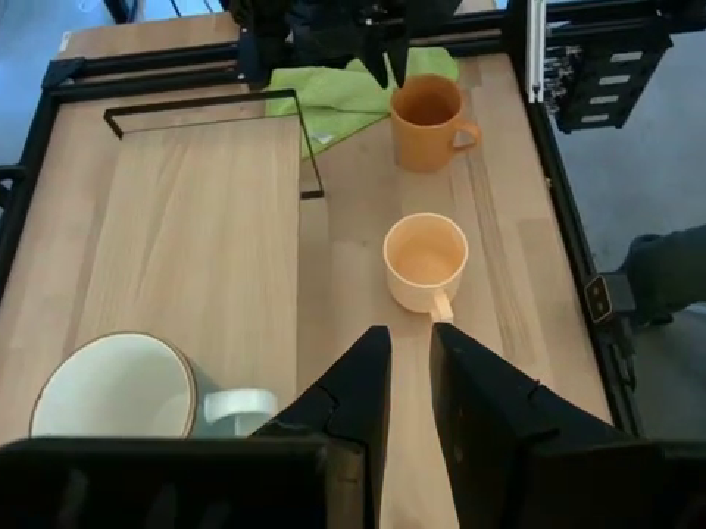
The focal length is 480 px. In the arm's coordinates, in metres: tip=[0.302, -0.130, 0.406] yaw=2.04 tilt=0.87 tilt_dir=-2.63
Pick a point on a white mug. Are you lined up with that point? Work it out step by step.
White mug: pixel (119, 391)
Spot straight below the gripper: (397, 495)
Gap right in the image ~ -0.174 m
Gap up in the image ~ 0.043 m
Image right, in the arm's axes = (cos(yaw), sin(yaw)) = (cos(2.04), sin(2.04)) = (-0.452, 0.892)
Image up, in the arm's axes = (-sin(yaw), cos(yaw)) = (-0.892, -0.452)
Move = gap right * image right + gap up * image up = -0.174 * (-0.452, 0.892) + 0.043 * (-0.892, -0.452) = (0.040, -0.175) m
Goal = tip + move = (0.302, -0.130) + (0.040, -0.175) = (0.342, -0.305) m
Distance to move = sqrt(0.040**2 + (-0.175)**2) = 0.180 m
Lined up (within 0.02 m)? 0.180 >= 0.02, so no
